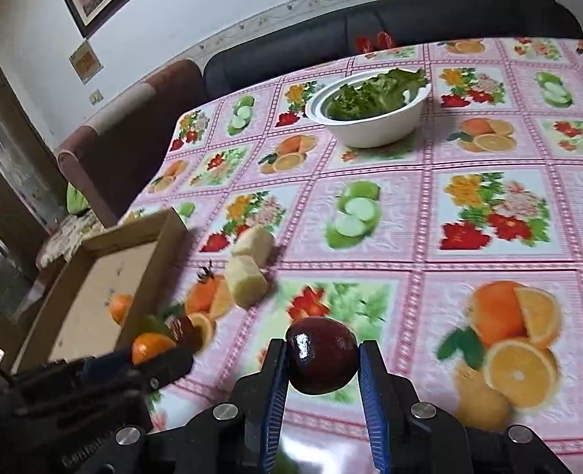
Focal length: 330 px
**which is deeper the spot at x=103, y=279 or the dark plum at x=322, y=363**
The spot at x=103, y=279.

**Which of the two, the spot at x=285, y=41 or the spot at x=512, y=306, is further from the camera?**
The spot at x=285, y=41.

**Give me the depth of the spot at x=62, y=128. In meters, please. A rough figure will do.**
Approximately 2.48 m.

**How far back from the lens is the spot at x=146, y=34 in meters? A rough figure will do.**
Approximately 1.70 m.

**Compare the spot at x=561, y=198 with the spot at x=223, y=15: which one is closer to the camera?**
The spot at x=561, y=198.

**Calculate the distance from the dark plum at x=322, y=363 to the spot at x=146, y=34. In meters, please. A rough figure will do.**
Approximately 2.31 m.

